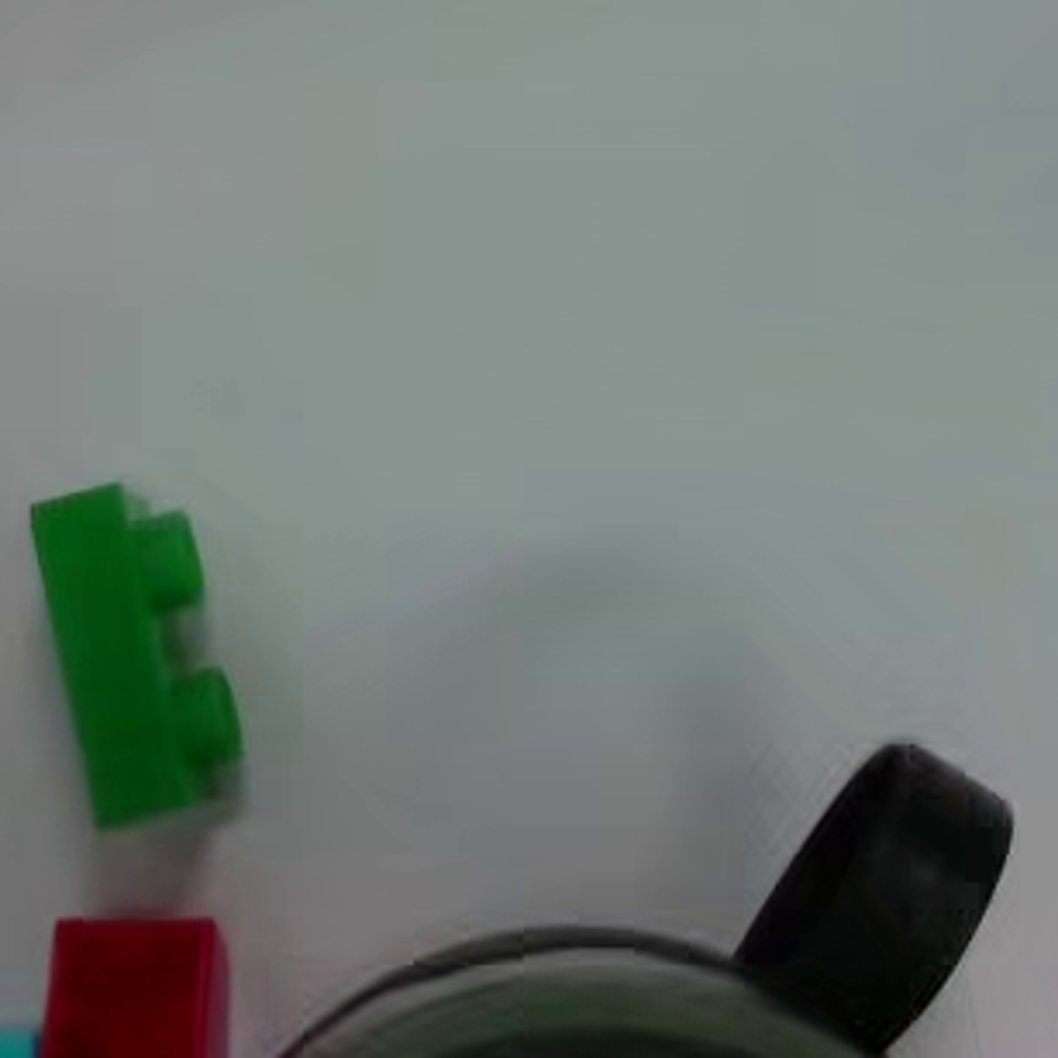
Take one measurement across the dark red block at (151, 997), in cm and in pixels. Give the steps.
Physical size ≈ 1.6 cm
Endpoints: (49, 997), (225, 997)
Apparent size = 225 - 49 = 176 px
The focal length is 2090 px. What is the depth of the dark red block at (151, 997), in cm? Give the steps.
Depth = focal length * physical size / apparent size = 2090 * 1.6 / 176 = 19.0 cm
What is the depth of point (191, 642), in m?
0.22
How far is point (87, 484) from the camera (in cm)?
22.1
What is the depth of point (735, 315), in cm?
22.0
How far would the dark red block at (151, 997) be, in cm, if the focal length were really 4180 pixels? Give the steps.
Depth = focal length * physical size / apparent size = 4180 * 1.6 / 176 = 38.0 cm
